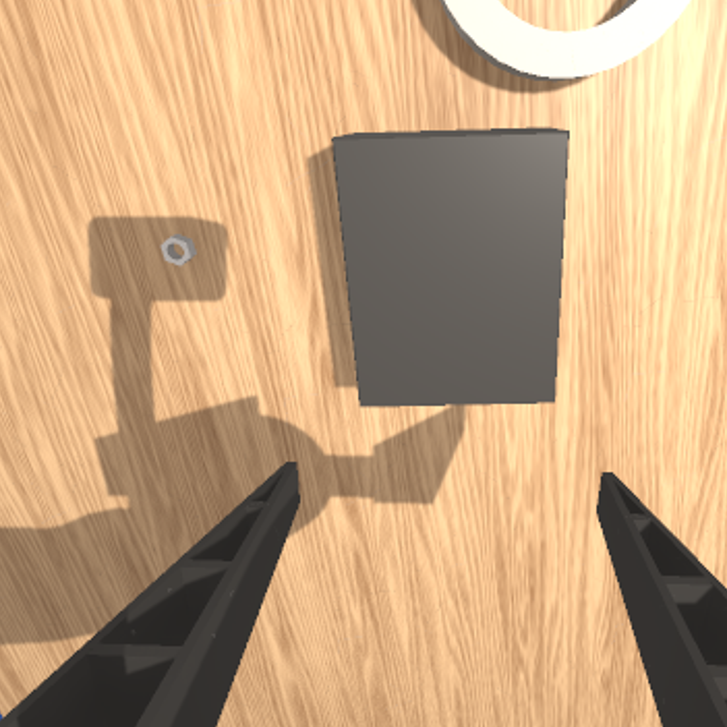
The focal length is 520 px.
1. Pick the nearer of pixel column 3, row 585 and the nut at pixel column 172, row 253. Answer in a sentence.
Pretty sure it's the nut at pixel column 172, row 253.
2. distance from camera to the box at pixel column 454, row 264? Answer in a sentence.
I'd say 20.2 cm.
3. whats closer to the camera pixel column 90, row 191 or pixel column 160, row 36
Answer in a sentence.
Pixel column 160, row 36 is closer to the camera.
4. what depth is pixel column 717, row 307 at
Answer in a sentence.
I'd say 23.7 cm.
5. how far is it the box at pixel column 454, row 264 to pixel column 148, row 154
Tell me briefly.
Straight line: 15.6 cm.
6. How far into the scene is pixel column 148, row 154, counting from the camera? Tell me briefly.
Estimated at 25.1 cm.
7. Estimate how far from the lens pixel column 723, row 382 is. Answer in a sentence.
It's about 25.5 cm away.
